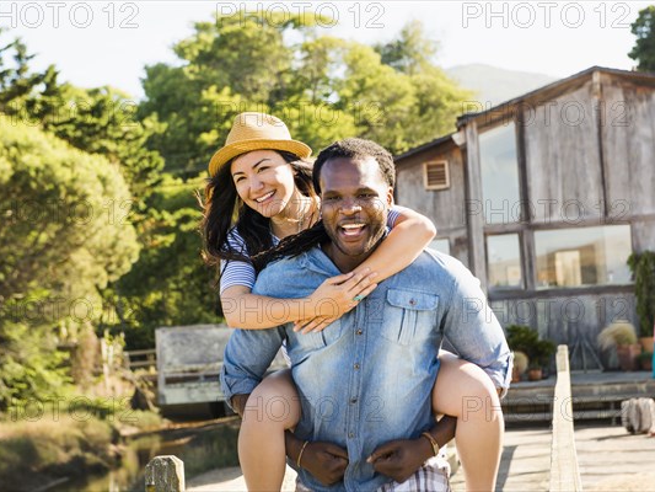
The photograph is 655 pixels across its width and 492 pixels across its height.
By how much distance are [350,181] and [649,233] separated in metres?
17.4

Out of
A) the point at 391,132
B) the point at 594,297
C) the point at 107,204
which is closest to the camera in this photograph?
the point at 594,297

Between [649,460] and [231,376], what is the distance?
955 cm

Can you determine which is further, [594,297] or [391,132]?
[391,132]

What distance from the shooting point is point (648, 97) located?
65.4ft

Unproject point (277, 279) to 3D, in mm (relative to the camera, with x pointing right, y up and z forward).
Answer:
(-146, -98, 3441)

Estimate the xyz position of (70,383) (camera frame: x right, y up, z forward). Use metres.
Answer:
(-6.75, -3.60, 31.32)

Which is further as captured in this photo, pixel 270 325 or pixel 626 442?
pixel 626 442

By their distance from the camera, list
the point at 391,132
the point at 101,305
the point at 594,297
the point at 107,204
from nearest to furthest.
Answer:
the point at 594,297
the point at 107,204
the point at 101,305
the point at 391,132

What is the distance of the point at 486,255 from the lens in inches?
796

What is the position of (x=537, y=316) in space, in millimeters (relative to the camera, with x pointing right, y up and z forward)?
(3518, -1183, 19895)

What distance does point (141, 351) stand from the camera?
3989cm

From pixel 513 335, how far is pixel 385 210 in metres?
16.1

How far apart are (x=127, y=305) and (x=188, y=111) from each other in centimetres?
662

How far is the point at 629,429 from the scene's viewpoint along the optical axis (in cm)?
1470

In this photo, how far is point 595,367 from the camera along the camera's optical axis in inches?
769

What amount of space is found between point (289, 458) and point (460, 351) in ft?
1.84

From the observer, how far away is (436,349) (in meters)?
3.27

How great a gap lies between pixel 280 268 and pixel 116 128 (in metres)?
30.1

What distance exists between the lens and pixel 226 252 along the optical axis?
3.84 metres

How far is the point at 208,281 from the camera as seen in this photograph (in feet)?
120

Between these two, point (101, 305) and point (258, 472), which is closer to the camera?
point (258, 472)

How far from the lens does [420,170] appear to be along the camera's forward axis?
21.3m
